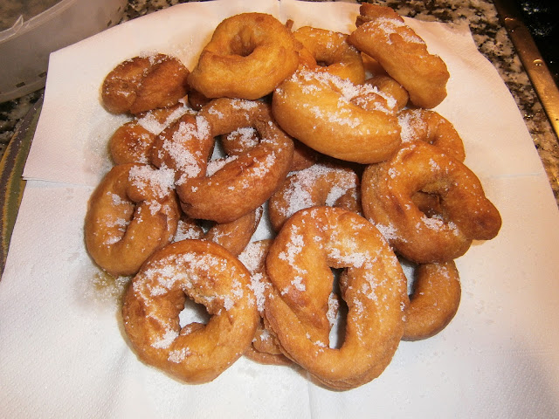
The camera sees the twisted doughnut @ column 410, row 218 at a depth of 34.5 cm.
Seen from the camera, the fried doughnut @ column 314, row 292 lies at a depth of 32.2 cm.
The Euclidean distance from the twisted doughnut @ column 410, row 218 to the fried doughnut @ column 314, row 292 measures 6.9 cm.
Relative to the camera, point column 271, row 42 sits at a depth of 35.3 cm.
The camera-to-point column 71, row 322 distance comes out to 35.0 cm.
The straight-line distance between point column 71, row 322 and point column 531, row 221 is 28.4 cm.
